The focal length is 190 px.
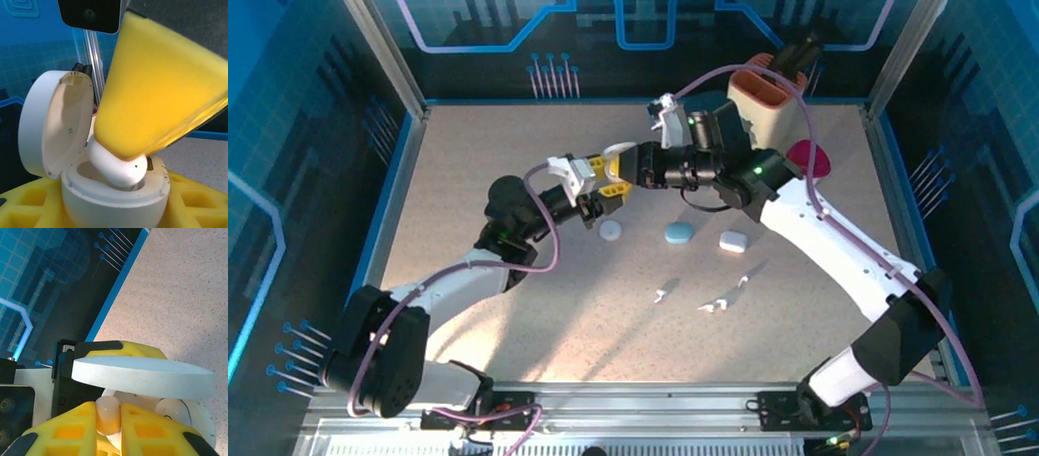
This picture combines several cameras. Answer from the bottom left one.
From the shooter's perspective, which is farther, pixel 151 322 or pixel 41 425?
pixel 151 322

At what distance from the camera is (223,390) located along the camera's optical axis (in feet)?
1.12

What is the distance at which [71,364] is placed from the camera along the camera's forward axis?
133mm

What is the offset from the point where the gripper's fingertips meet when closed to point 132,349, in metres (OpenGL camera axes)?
(0.013, 0.031, -0.019)

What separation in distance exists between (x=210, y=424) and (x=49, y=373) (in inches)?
4.84

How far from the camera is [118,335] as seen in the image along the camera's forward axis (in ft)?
1.96

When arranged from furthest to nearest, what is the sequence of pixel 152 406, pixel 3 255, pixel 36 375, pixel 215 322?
1. pixel 3 255
2. pixel 215 322
3. pixel 36 375
4. pixel 152 406

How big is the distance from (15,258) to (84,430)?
1.967 ft

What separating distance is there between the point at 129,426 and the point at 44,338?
63.8cm

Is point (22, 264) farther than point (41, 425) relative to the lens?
Yes

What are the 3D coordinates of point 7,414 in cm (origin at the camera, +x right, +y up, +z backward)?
(-6.2, -4.2, -10.4)

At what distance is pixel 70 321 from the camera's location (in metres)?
0.68

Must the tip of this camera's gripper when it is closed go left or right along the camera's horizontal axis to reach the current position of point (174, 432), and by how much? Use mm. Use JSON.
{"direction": "right", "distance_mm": 23}

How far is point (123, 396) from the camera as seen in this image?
100 mm

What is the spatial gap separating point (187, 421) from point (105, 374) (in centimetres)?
4.4

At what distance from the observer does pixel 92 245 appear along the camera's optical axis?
0.64 metres

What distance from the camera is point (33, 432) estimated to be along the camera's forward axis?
0.06 meters

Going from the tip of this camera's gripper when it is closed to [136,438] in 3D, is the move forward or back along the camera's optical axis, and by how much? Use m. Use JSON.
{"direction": "back", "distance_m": 0.033}

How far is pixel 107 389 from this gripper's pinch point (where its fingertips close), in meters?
0.02

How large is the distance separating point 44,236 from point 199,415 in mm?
630

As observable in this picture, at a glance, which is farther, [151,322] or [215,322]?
[151,322]

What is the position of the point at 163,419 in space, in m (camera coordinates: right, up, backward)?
(0.019, -0.030, -0.072)

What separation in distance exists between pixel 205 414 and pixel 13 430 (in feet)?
0.34

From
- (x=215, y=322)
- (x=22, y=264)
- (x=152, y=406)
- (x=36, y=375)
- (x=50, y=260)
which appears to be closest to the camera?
(x=152, y=406)

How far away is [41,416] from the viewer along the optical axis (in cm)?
14.4

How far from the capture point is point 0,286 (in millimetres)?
526

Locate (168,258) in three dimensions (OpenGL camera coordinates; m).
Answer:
(0.160, 0.245, -0.555)
